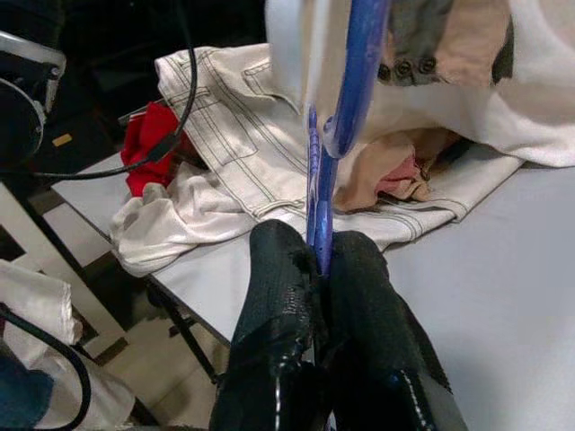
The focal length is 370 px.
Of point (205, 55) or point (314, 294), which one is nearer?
point (314, 294)

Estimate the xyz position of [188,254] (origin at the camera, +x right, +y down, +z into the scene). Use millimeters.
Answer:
(-98, 40, 360)

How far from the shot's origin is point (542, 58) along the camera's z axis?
257 mm

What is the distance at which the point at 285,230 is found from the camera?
84 mm

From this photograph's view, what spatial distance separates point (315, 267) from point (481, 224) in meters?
0.243

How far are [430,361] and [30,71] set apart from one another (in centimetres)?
27.1

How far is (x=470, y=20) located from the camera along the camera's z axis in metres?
0.200

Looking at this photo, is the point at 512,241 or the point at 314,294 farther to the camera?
the point at 512,241

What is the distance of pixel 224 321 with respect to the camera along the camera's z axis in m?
0.275

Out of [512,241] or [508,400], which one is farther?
[512,241]

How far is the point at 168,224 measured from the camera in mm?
376

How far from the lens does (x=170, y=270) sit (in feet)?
1.147

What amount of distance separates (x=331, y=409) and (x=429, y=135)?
305mm

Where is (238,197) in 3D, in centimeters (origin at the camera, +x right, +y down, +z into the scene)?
(-5.0, -1.7, 37.6)

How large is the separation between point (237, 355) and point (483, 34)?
0.228 meters

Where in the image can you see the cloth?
(431,91)

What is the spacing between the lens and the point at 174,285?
32.9 centimetres

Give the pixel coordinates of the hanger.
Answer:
(338, 117)

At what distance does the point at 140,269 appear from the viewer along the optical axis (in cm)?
34.9
